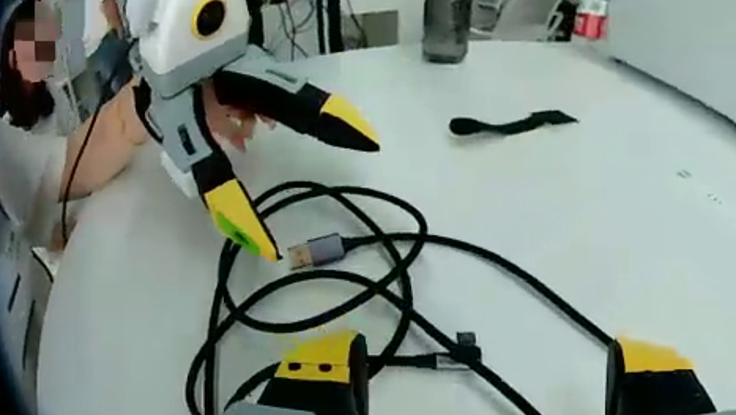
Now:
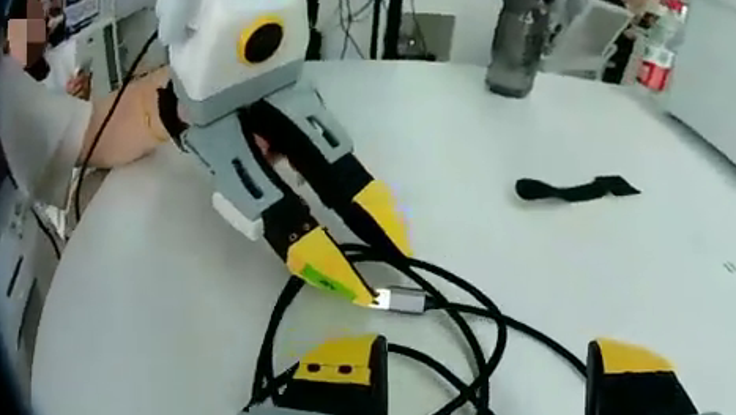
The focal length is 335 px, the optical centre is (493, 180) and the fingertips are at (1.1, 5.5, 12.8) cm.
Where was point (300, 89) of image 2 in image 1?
[249, 57]
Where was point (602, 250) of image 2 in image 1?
[541, 171]
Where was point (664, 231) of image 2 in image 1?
[607, 151]
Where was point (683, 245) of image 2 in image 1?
[629, 161]
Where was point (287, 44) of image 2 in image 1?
[230, 19]
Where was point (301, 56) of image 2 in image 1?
[244, 32]
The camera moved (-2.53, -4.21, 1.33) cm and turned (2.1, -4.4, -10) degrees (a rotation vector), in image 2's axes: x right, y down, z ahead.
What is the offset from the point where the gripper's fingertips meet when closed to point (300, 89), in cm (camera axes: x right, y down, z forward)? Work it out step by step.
In image 1: (249, 57)
Lens distortion: too large to triangulate
Depth ≈ 17.3 cm
Right of the camera ≈ -11.7 cm
Down from the camera ≈ -5.5 cm
Offset = (right, down, depth) - fingertips = (-11.7, -5.5, 17.3) - (1.1, 5.5, 12.8) = (-12.8, -11.0, 4.5) cm
Is that point where the fingertips would close? no
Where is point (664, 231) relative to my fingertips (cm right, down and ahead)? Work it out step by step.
In image 1: (607, 151)
Lens distortion: too large to triangulate
Depth ≈ 27.8 cm
Right of the camera ≈ 15.8 cm
Down from the camera ≈ 4.7 cm
Offset = (right, down, depth) - fingertips = (15.8, 4.7, 27.8) - (1.1, 5.5, 12.8) = (14.7, -0.8, 15.0) cm
Is that point where the fingertips would close? no
